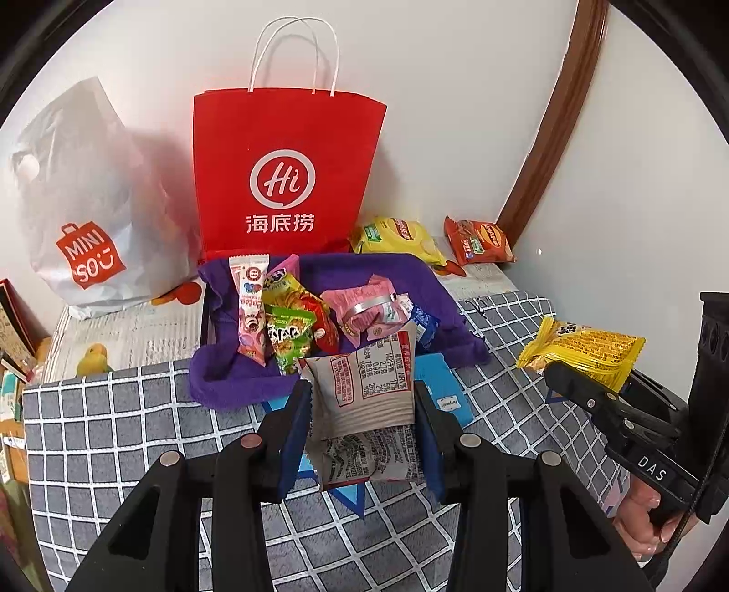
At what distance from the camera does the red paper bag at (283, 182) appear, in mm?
about 317 millimeters
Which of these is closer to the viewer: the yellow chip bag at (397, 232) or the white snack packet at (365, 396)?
the white snack packet
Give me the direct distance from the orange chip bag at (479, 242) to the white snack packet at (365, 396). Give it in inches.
about 22.5 inches
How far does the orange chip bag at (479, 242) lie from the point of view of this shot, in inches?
about 22.4 inches
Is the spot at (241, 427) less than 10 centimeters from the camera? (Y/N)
N
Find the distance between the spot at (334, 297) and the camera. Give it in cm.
about 33.9 centimeters
